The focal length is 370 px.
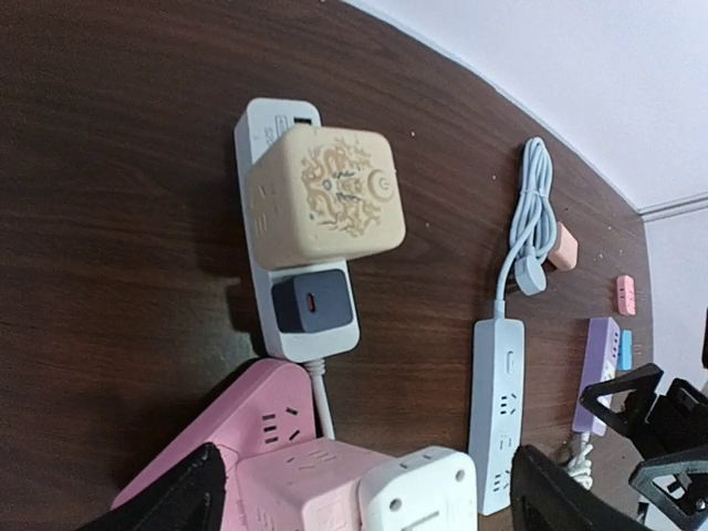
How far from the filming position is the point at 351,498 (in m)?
0.129

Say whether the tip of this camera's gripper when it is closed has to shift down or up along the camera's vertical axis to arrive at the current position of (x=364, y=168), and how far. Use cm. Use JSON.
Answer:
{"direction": "up", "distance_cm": 10.0}

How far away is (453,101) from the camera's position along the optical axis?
35.2cm

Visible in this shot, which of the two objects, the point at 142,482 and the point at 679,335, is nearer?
the point at 142,482

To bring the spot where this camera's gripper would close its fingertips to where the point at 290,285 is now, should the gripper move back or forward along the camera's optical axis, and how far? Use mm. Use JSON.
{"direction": "forward", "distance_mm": 77}

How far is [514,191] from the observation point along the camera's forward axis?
384 millimetres

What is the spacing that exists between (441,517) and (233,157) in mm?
232

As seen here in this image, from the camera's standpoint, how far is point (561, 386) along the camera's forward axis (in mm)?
389

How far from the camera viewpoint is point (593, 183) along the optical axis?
536 millimetres

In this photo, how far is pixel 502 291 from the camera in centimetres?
31.8

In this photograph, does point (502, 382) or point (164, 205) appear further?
point (502, 382)

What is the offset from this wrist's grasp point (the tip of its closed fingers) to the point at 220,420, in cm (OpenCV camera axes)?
(-7.0, 1.7, 6.9)

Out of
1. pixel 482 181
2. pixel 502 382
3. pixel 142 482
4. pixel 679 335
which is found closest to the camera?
pixel 142 482

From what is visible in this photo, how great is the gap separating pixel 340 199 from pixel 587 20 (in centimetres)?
39.0

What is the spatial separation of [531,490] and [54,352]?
0.221 metres

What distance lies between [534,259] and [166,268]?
1.020 ft

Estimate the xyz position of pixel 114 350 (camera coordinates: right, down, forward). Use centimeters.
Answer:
(-13.5, 4.0, 16.9)

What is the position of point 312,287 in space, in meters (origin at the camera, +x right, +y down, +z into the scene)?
(-0.024, 0.005, 0.172)

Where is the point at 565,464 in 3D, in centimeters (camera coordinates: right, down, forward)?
(25.8, 23.9, 38.5)

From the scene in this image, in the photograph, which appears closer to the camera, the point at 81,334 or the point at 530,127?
the point at 81,334

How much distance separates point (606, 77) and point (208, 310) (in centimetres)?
52.7

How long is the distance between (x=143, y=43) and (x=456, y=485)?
1.056 ft

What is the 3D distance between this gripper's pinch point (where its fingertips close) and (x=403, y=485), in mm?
47

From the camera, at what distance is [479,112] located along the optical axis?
0.375 meters

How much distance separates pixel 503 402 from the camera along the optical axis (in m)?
0.285

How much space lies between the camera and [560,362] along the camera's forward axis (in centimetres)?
39.2

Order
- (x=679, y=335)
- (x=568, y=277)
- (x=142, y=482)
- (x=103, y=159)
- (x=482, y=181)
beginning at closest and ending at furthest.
(x=142, y=482) < (x=103, y=159) < (x=482, y=181) < (x=568, y=277) < (x=679, y=335)
